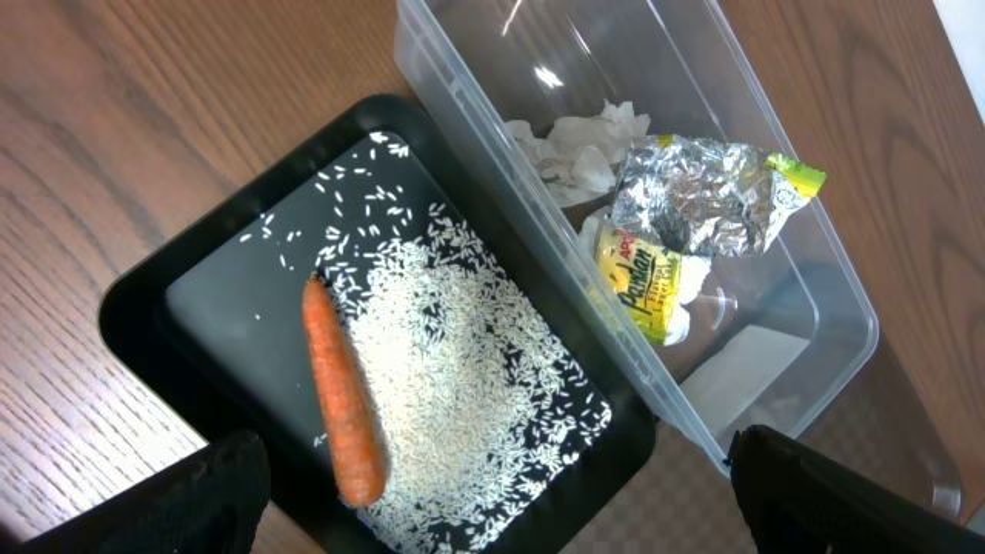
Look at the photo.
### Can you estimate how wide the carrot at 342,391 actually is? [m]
0.026 metres

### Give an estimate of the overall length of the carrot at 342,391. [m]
0.129 metres

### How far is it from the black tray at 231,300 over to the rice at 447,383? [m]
0.132 metres

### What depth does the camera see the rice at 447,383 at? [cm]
31.1 centimetres

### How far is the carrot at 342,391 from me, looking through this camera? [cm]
27.2 centimetres

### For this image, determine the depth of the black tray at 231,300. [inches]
10.8 inches

